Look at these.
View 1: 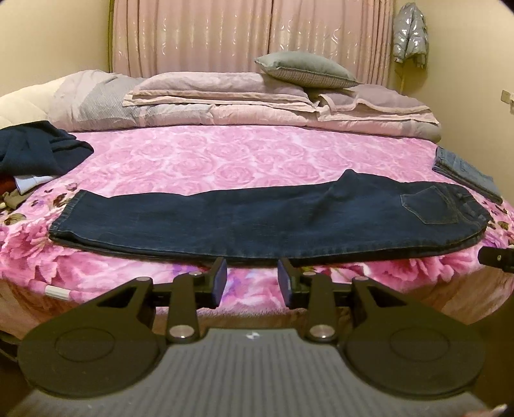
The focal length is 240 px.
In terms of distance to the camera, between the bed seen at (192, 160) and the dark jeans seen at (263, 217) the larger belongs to the bed.
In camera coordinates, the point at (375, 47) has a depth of 163.6 cm.
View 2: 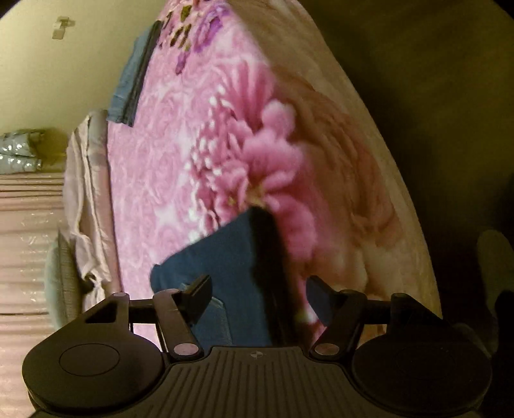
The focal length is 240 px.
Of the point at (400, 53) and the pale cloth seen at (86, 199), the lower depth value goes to the point at (400, 53).
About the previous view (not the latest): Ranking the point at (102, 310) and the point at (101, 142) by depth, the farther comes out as the point at (101, 142).
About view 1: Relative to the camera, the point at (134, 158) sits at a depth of 58.4 cm.
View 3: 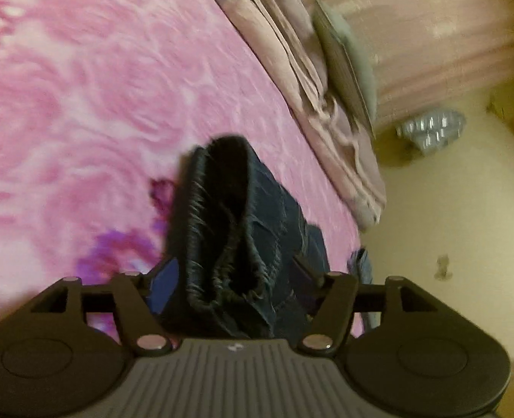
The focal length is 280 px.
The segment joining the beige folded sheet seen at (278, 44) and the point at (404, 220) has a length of 180.5 cm.
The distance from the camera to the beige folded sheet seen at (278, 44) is 64.3 cm.
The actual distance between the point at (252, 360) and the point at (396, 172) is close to 252.5 cm.
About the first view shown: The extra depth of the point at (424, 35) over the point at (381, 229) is 94.3 cm.
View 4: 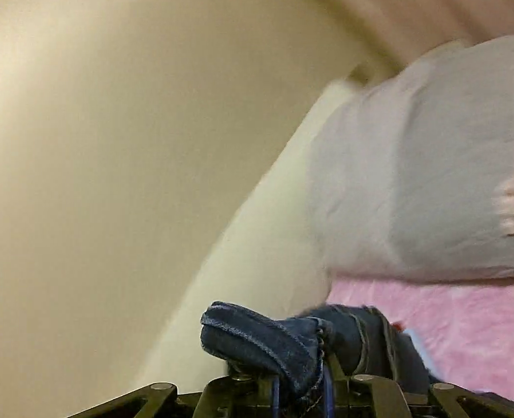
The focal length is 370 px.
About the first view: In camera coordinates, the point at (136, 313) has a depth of 6.6 cm.
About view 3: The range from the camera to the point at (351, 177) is 103.4 cm.
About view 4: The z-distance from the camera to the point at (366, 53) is 156.6 cm.
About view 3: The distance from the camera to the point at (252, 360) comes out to 5.7 cm.
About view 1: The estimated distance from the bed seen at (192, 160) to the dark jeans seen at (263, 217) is 29.6 cm.
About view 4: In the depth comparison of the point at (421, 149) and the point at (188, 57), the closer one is the point at (421, 149).
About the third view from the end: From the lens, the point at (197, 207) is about 29.5 cm away.
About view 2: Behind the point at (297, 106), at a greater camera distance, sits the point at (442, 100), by 23.4 cm.
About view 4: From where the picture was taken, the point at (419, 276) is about 56.2 cm away.
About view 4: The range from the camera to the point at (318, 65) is 145.9 cm.
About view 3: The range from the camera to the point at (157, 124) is 24.1 cm.
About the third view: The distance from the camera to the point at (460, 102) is 201.0 cm.
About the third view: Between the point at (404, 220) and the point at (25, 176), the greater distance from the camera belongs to the point at (404, 220).
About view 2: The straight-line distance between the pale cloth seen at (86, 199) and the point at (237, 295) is 80.8 cm.
